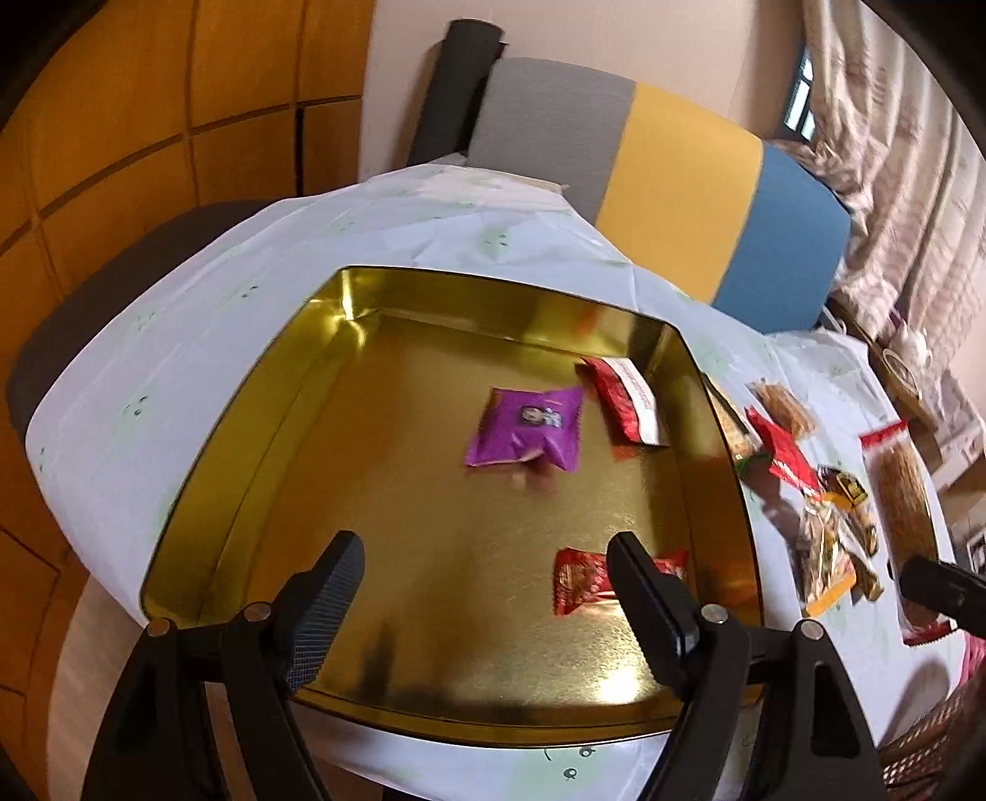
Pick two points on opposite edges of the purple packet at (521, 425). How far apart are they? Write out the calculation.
Physical span ≈ 6.0 cm
Edge pixels: (479, 423), (579, 429)
Apparent span = √((579 − 479)² + (429 − 423)²) = 100 px
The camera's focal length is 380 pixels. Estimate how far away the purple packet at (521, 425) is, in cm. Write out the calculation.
Depth = focal length × physical span ÷ apparent span = 380 × 6.0 ÷ 100 = 22.8 cm
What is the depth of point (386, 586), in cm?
17.7
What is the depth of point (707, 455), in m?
0.21
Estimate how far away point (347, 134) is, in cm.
97.5
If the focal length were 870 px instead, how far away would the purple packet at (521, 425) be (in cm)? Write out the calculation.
Depth = focal length × physical span ÷ apparent span = 870 × 6.0 ÷ 100 = 52.2 cm
